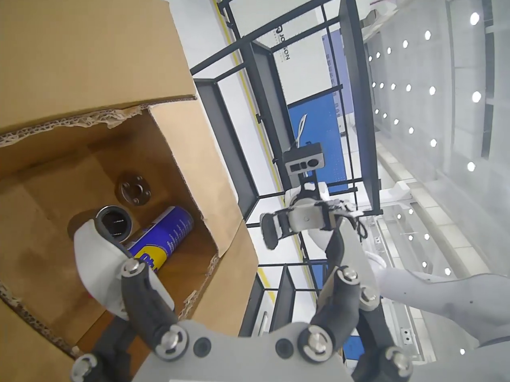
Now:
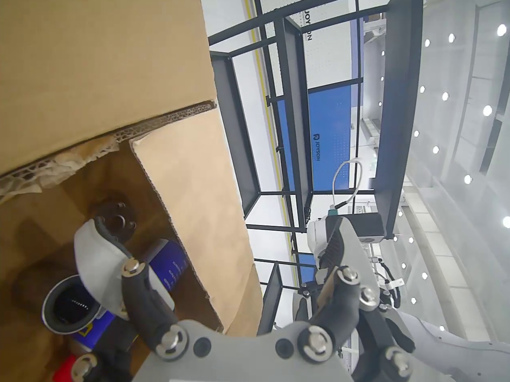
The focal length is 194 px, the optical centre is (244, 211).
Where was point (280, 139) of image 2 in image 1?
[275, 152]
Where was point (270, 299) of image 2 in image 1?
[283, 304]
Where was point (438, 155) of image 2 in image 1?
[437, 148]
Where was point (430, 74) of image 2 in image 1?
[413, 72]
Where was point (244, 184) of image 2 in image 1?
[242, 189]
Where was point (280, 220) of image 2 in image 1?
hidden
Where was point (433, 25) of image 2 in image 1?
[407, 27]
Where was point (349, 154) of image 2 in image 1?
[343, 160]
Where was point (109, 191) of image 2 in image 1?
[126, 170]
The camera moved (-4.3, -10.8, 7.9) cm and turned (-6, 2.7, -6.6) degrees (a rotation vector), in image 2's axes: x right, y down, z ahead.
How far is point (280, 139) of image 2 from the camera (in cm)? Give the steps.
Same point in image 1: (275, 152)
Lens distortion: small
With the camera's turn undone = (275, 152) rotated by (6, -2.7, 6.6) degrees = (275, 133)
Parallax in y = 133 − 139 = -6 px, too small to triangulate
Depth ≈ 277.8 cm
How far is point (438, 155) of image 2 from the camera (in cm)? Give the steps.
Same point in image 1: (437, 148)
Lens distortion: too large to triangulate
Depth ≈ 418.1 cm
